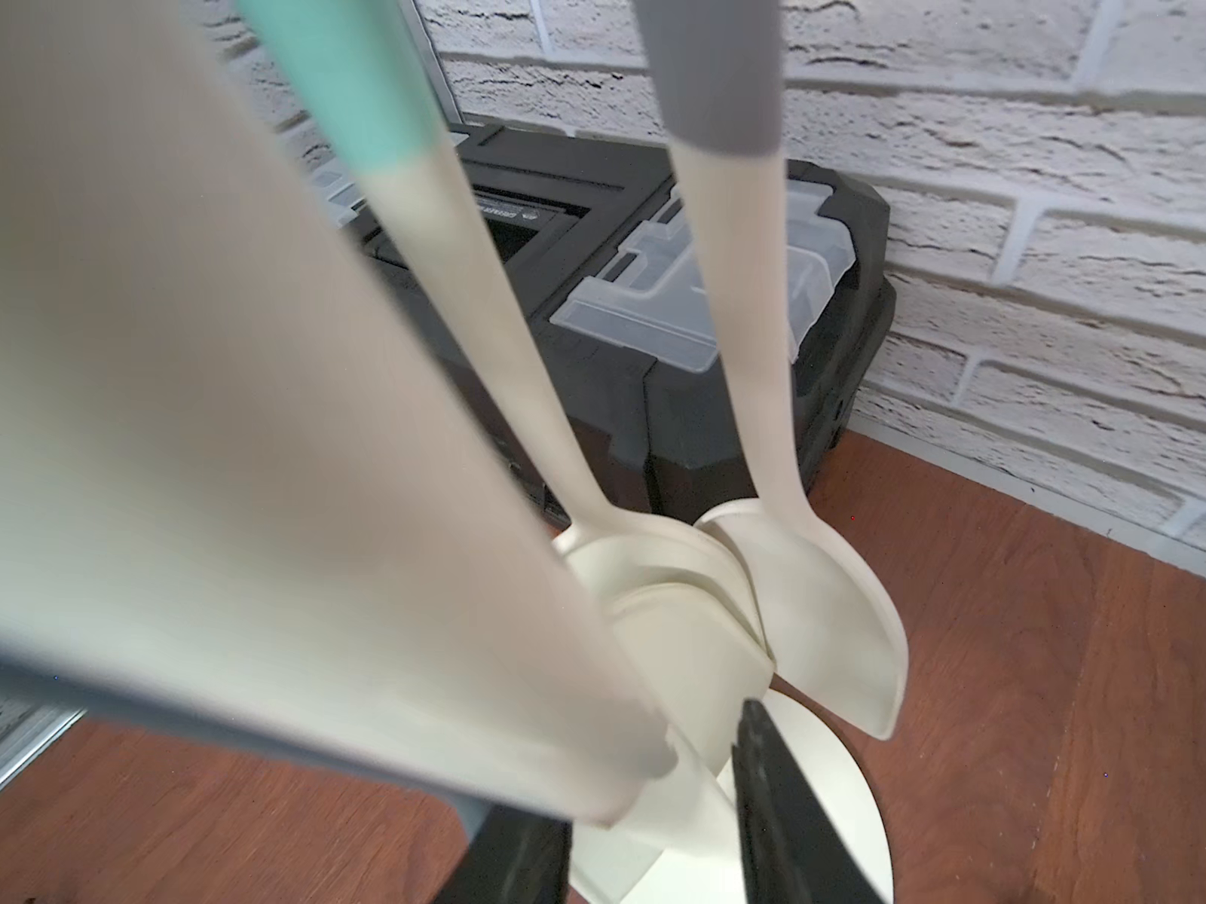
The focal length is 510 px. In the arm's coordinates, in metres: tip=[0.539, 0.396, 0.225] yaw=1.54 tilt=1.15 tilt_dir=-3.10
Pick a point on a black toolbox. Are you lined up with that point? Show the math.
Black toolbox: pixel (627, 337)
Where the gripper would land if it went straight down: (723, 831)
Error right in the image: about -0.019 m
Error up in the image: about 0.142 m
Image right, in the arm's axes = (cos(yaw), sin(yaw)) = (cos(1.54), sin(1.54)) = (0.031, 1.000)
Image up, in the arm's axes = (-sin(yaw), cos(yaw)) = (-1.000, 0.031)
Move = error right * image right + error up * image up = -0.019 * (0.031, 1.000) + 0.142 * (-1.000, 0.031) = (-0.143, -0.015) m
New position = tip + move = (0.539, 0.396) + (-0.143, -0.015) = (0.396, 0.381) m
Distance to move = sqrt((-0.143)^2 + (-0.015)^2) = 0.144 m
Lined up (within 0.02 m)? 0.144 >= 0.02, so no
